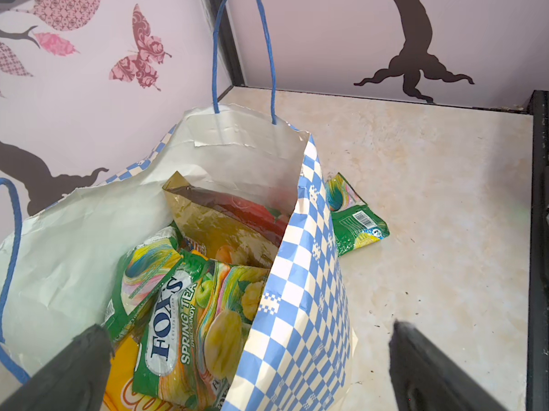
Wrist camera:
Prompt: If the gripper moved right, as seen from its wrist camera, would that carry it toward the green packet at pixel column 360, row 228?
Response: yes

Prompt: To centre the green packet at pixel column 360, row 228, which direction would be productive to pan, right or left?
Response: right

